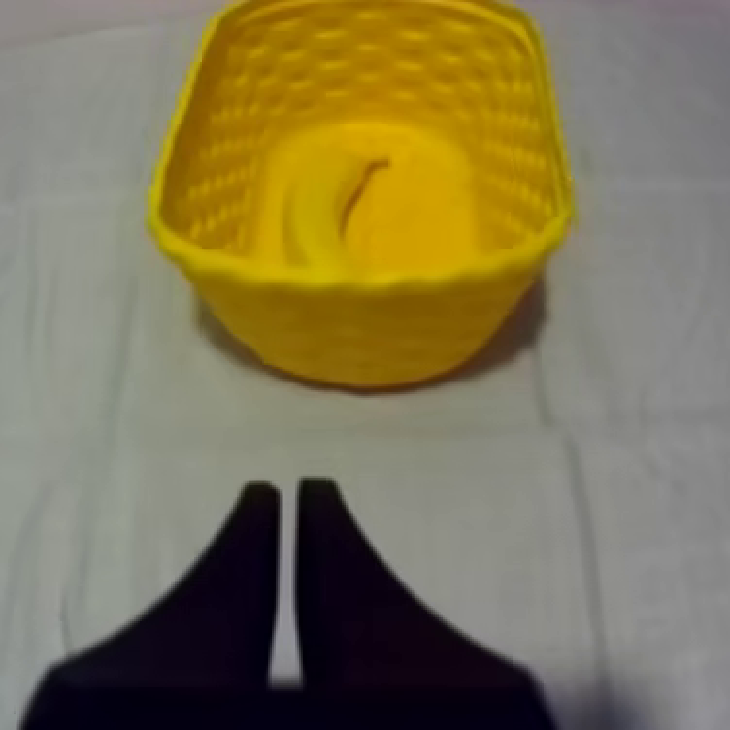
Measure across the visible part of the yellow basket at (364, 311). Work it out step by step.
True size ≈ 17.8 cm
Edge pixels: (148, 195), (573, 195)
Size in pixels = 573 - 148 = 425 px
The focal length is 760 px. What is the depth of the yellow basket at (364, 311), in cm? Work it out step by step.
Distance = focal length * true size / size in pixels = 760 * 17.8 / 425 = 31.8 cm
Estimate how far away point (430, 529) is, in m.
0.336
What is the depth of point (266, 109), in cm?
43.8
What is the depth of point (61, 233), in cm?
44.2
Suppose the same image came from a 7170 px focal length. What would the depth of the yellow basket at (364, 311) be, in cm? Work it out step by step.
Distance = focal length * true size / size in pixels = 7170 * 17.8 / 425 = 300.3 cm
